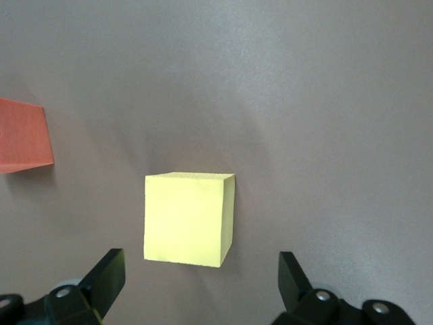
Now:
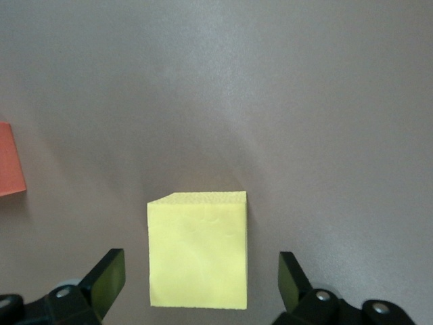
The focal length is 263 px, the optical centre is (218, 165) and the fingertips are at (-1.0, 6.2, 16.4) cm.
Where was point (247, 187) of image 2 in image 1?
[236, 171]
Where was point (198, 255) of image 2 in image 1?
[183, 220]
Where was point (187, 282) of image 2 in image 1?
[174, 242]
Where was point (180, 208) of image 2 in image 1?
[171, 181]
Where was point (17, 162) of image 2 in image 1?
[48, 140]
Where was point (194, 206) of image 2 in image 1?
[182, 180]
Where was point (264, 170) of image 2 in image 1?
[251, 157]
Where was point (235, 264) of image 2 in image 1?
[212, 230]
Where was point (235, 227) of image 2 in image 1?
[214, 199]
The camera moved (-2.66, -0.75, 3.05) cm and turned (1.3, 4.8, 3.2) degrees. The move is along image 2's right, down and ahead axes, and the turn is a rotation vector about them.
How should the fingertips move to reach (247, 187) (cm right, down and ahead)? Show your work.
Match in image 1: (236, 171)
Lens distortion: small
Corrected for the turn = (236, 171) rotated by (-1.3, -4.8, -3.2) degrees = (214, 177)
Shift in x = 214 - 247 = -33 px
Pixels from centre = 214 - 218 = -4 px
Depth = (focal length · move right - pixels from centre · move ahead) / shift = (263 · (-2.66) - (-4) · 3.05) / (-33) = (-699.58 - (-12.2)) / (-33) = -687.38 / (-33) = 20.8 cm
Right of the camera = (x - centre x) · depth / focal length = (247 - 218) · 20.8 / 263 = 2.3 cm
Down from the camera = (y - centre y) · depth / focal length = (187 - 165) · 20.8 / 263 = 1.7 cm
From the fingertips = (right, down, depth) - fingertips = (2.3, 1.7, 20.8) - (-1.0, 6.2, 16.4) = (3.3, -4.5, 4.4) cm
Between the fingers? no
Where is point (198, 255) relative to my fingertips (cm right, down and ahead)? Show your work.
Match in image 1: (183, 220)
Lens distortion: small
Corrected for the turn = (183, 220) rotated by (-1.3, -4.8, -3.2) degrees = (163, 230)
Shift in x = 163 - 198 = -35 px
Pixels from centre = 163 - 218 = -55 px
Depth = (focal length · move right - pixels from centre · move ahead) / shift = (263 · (-2.66) - (-55) · 3.05) / (-35) = (-699.58 - (-167.75)) / (-35) = -531.83 / (-35) = 15.2 cm
Right of the camera = (x - centre x) · depth / focal length = (198 - 218) · 15.2 / 263 = -1.2 cm
Down from the camera = (y - centre y) · depth / focal length = (255 - 165) · 15.2 / 263 = 5.2 cm
From the fingertips = (right, down, depth) - fingertips = (-1.2, 5.2, 15.2) - (-1.0, 6.2, 16.4) = (-0.2, -1.0, -1.2) cm
Between the fingers? maybe
